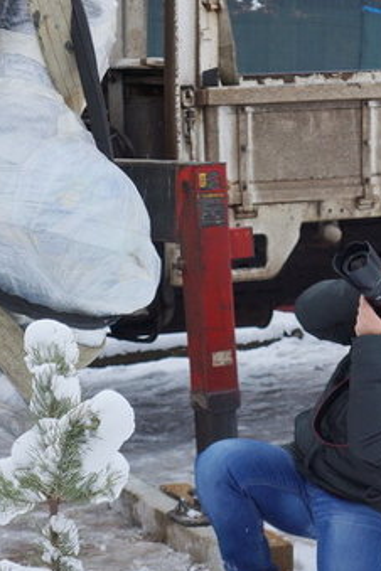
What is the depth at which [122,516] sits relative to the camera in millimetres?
5540

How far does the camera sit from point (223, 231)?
5161 mm

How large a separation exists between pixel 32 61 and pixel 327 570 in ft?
5.21

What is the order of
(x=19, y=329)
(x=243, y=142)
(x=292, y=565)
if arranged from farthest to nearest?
(x=243, y=142) → (x=292, y=565) → (x=19, y=329)

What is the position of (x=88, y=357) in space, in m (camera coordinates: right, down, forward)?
(-0.26, 0.18, 3.89)

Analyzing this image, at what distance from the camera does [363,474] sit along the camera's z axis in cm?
405

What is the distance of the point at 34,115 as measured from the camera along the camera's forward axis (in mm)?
4024

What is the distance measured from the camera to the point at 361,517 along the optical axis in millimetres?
4031

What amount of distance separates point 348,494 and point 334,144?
2146 mm

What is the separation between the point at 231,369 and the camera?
5.15 metres

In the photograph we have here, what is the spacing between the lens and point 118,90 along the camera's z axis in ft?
20.9

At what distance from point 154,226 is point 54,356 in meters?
2.64

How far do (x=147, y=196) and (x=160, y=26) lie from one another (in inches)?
52.8

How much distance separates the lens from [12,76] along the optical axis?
13.6ft

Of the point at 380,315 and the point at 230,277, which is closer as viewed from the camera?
the point at 380,315

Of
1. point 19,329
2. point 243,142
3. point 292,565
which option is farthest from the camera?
point 243,142

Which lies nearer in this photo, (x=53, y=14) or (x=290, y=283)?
(x=53, y=14)

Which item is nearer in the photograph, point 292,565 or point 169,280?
point 292,565

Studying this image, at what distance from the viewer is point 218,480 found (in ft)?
13.9

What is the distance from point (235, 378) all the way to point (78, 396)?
8.35ft

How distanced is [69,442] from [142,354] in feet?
17.2

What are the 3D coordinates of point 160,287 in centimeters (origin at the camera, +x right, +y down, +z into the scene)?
(-11, 1, 597)

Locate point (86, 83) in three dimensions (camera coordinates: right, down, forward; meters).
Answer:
(-0.29, -0.56, 4.25)
